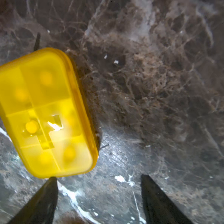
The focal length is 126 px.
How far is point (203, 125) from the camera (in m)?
0.102
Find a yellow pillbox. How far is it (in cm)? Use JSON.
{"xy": [43, 112], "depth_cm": 10.0}
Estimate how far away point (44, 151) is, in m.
0.111
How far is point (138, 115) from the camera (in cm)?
10.8
